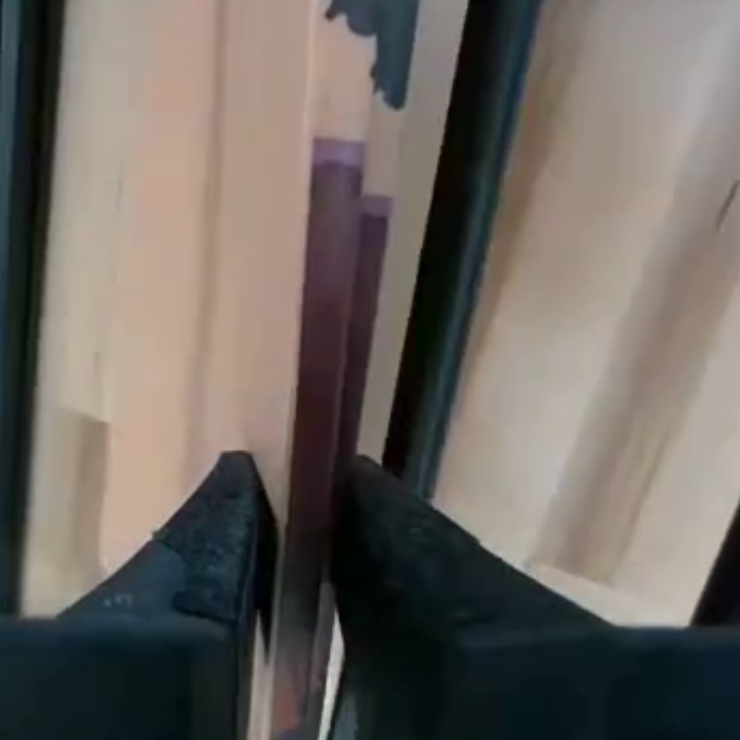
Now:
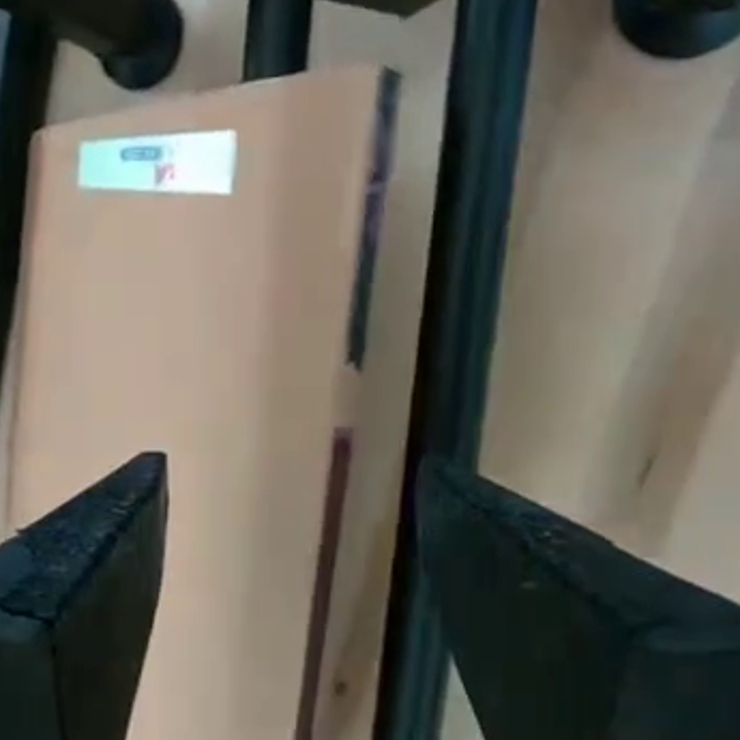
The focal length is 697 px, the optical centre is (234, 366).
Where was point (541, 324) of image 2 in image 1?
[555, 104]
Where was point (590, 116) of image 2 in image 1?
out of view
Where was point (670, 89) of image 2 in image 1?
out of view
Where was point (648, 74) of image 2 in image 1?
out of view
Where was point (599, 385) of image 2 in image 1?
[609, 156]
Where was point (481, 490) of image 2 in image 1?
on the gripper
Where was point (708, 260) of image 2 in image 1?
[714, 22]
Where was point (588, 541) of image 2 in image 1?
on the gripper
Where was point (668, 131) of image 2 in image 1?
out of view
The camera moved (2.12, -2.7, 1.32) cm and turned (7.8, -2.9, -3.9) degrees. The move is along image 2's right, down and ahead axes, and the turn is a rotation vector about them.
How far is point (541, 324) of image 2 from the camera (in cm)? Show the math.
Match in image 1: (555, 104)
Lens distortion: small
With the camera's turn undone = (555, 104) rotated by (-7.8, 2.9, 3.9) degrees = (599, 225)
Parallax in y = 225 - 324 = -99 px
Pixels from centre = 225 - 366 = -141 px
Depth = (focal length * move down - pixels from centre * move ahead) / parallax = (697 * (-2.7) - (-141) * 1.32) / (-99) = (-1881.9 - (-186.12)) / (-99) = -1695.78 / (-99) = 17.1 cm
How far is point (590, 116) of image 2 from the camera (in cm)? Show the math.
Match in image 1: out of view, so can't triangulate
Depth by eye ≈ 15.7 cm
